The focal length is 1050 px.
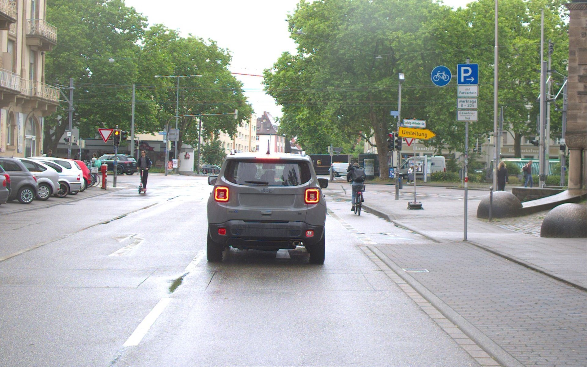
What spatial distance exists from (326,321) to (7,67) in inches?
1835

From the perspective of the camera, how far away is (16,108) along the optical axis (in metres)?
55.5

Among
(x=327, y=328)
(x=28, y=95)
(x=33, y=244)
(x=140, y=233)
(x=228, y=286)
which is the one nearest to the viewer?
(x=327, y=328)

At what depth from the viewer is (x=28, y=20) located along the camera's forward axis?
57795 mm

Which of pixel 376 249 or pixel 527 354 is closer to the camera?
pixel 527 354

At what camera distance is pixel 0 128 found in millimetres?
53515

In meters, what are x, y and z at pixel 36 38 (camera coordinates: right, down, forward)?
(-14.52, -7.97, 59.55)

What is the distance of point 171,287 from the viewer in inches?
492

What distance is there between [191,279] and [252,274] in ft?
4.41

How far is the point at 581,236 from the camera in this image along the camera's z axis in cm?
2192

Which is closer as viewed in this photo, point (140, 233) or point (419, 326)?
point (419, 326)

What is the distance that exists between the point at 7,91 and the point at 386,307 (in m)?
43.4

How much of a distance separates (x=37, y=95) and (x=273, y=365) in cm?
5250

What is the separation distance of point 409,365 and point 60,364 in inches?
103

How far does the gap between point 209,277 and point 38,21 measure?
48.9 metres

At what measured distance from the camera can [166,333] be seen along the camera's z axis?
29.8 feet

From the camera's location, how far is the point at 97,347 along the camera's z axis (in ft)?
27.7

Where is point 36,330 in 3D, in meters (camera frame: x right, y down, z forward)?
(-2.25, 1.31, 9.21)

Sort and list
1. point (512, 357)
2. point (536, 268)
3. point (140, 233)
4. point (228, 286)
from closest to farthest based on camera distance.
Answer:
point (512, 357)
point (228, 286)
point (536, 268)
point (140, 233)

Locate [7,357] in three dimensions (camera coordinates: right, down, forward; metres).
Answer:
(-2.17, 1.35, 8.01)

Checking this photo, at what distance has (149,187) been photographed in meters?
49.3

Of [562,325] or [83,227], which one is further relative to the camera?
[83,227]

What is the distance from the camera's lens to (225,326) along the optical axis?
31.6 feet
